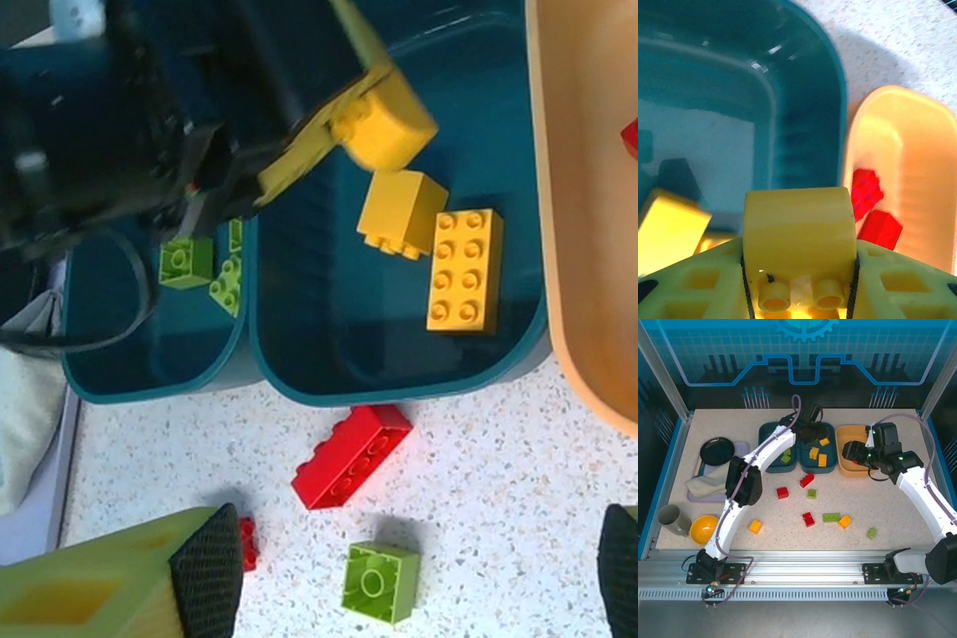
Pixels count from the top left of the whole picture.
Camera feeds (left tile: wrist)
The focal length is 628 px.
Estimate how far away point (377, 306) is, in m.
0.367
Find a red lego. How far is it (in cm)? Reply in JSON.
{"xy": [355, 454], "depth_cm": 32.1}
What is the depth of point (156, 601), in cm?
6.5
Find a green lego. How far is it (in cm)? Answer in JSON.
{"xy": [379, 580], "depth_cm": 31.7}
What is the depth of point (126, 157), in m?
0.186
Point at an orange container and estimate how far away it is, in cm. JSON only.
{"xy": [584, 348], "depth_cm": 26.1}
